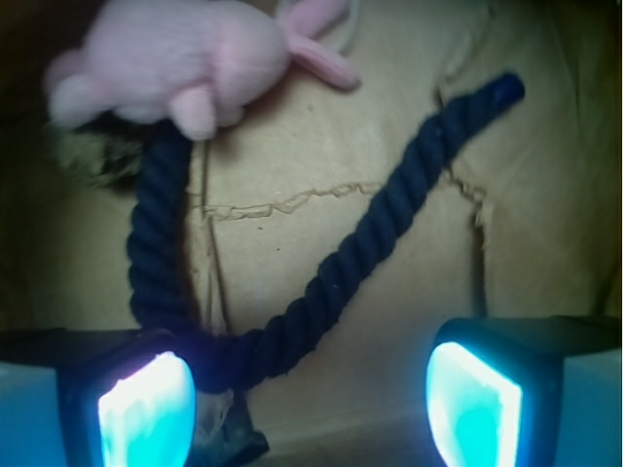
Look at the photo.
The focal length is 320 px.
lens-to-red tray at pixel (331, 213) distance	no red tray visible
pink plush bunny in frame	yep
